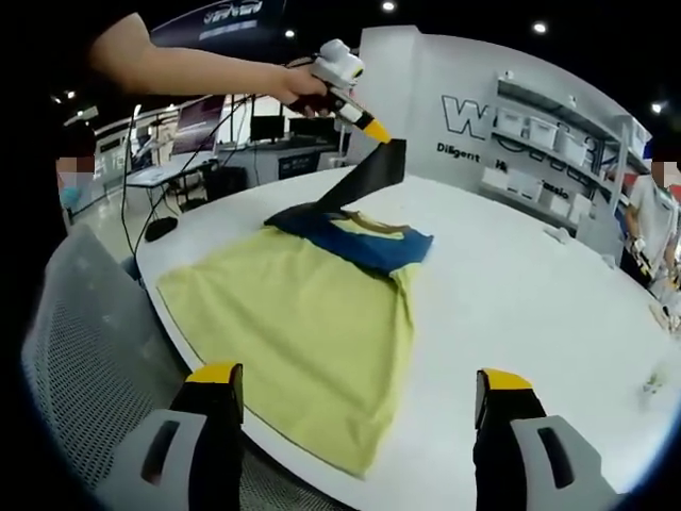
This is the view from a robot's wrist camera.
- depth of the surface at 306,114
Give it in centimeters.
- 31 centimeters
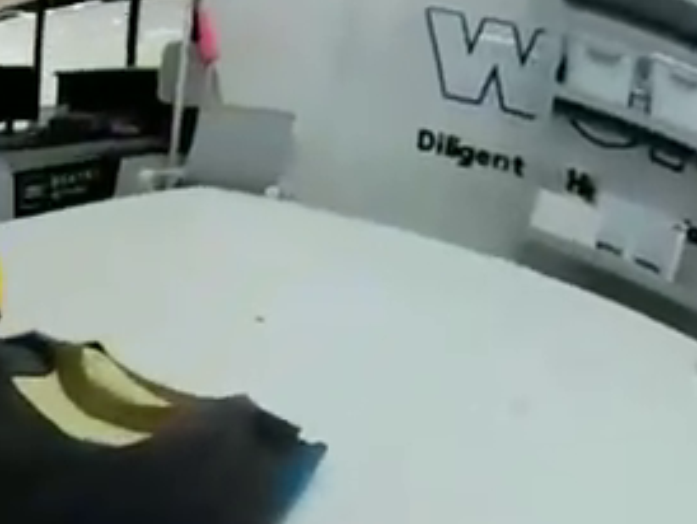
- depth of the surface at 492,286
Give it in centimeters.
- 77 centimeters
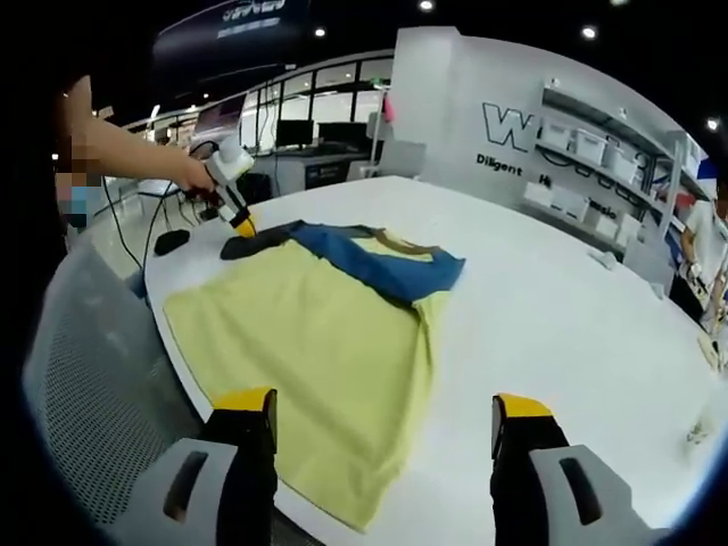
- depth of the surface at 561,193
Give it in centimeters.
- 160 centimeters
